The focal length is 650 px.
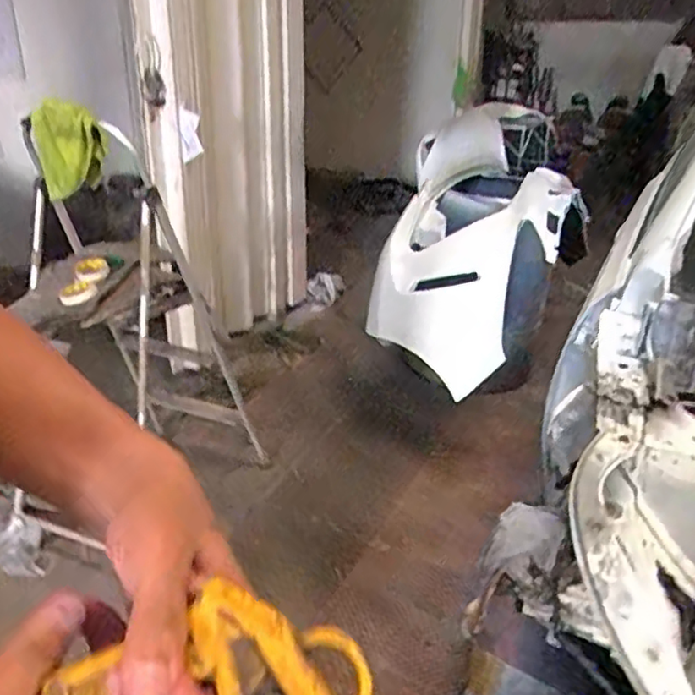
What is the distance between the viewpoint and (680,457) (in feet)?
2.932

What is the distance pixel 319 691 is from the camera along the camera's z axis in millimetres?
238

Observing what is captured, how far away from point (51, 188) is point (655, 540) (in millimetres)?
1445

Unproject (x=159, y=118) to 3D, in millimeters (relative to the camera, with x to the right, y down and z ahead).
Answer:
(-664, -808, 2295)

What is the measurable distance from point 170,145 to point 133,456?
2.210 m

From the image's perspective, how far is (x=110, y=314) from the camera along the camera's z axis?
1.637 meters

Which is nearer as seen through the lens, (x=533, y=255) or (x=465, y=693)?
(x=465, y=693)

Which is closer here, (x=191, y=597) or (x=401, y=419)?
(x=191, y=597)

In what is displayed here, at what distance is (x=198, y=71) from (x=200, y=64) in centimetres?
3.0

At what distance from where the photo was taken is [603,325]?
1247 millimetres

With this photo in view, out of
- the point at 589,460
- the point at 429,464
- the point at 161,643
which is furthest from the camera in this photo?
the point at 429,464

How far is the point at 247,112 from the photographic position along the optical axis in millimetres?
2691

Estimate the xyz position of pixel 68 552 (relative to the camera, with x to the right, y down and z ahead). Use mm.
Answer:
(-787, 580, 1837)

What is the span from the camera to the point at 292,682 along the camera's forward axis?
24.3 cm

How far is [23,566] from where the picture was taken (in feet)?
5.804

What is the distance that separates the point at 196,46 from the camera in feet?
7.328

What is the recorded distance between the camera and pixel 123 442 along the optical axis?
1.197 ft

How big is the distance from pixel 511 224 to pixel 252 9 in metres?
1.322

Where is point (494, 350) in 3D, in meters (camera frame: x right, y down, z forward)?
(0.487, 0.010, 2.157)

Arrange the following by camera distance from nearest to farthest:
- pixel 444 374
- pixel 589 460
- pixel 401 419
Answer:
pixel 589 460
pixel 444 374
pixel 401 419

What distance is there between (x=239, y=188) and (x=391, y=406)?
3.759ft

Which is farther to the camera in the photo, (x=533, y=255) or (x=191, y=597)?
(x=533, y=255)

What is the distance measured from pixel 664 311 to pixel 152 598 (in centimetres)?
109.7
